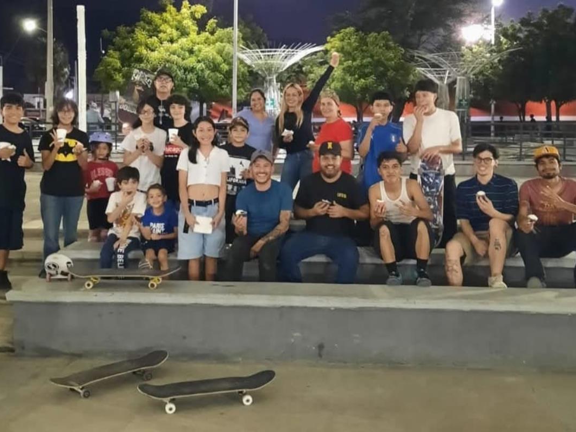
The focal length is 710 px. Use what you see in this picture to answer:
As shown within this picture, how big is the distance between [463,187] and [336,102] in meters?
1.36

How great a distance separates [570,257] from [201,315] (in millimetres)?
3112

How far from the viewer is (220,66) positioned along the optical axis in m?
28.0

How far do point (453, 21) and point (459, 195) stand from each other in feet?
146

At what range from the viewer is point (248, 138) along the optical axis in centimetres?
651

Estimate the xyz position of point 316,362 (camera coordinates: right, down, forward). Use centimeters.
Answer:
(21, 106, 516)

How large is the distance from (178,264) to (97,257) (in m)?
0.74

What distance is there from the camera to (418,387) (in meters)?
4.70

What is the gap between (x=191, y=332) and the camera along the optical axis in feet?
17.1

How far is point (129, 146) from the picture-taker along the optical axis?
6204 millimetres

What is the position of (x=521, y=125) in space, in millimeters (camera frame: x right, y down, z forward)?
(6209, -2402, 19073)

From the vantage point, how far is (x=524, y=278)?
596 centimetres

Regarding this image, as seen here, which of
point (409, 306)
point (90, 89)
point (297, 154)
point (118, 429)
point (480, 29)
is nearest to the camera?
point (118, 429)

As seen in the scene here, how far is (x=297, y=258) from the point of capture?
5.87m

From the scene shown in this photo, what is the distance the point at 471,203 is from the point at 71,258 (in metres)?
3.41

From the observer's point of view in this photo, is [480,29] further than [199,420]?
Yes

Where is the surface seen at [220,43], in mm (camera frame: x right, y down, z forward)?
(-2671, -6826, 28247)

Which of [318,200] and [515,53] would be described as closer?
[318,200]

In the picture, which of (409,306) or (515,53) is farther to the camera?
(515,53)

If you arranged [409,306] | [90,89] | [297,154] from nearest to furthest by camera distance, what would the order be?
[409,306], [297,154], [90,89]

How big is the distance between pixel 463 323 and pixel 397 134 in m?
1.91

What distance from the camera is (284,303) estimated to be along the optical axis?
202 inches

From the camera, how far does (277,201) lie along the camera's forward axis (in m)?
5.84
